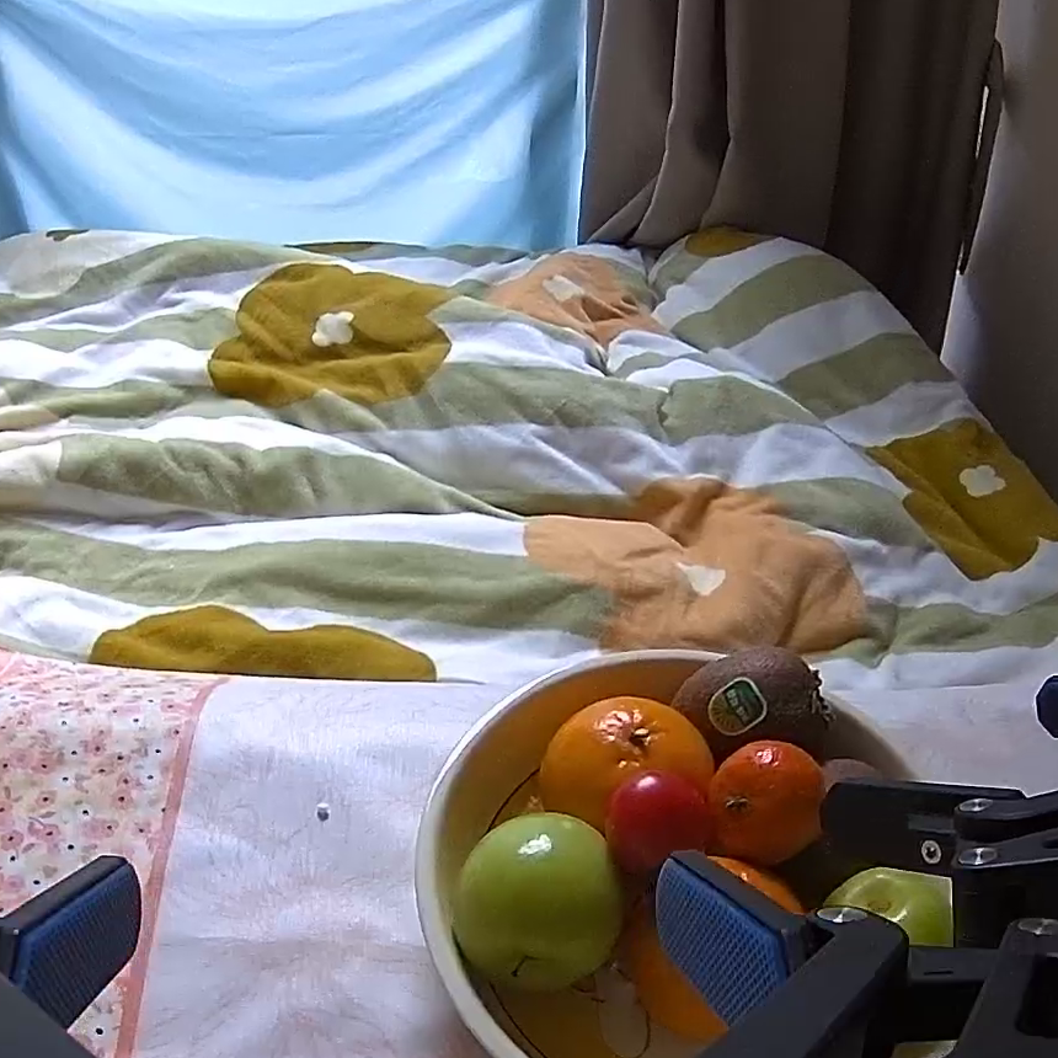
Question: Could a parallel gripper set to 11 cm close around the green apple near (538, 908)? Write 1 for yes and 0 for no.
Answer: 1

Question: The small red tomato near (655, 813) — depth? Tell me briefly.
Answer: Roughly 25.8 cm.

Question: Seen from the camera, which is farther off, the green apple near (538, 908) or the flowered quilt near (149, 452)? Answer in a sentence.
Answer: The flowered quilt is more distant.

